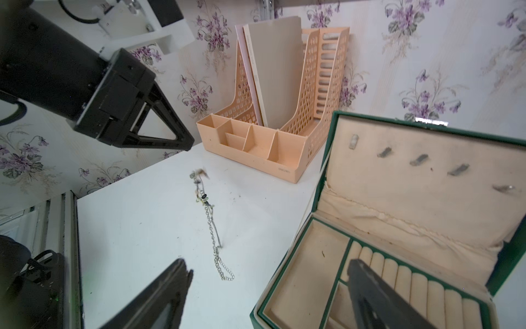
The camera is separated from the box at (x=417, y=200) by 254 mm.
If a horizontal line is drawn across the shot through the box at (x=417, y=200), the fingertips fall below it.
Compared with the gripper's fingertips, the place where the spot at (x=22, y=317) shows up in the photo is lower.
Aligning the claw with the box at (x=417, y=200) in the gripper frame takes 209 mm to the right and 68 mm down.
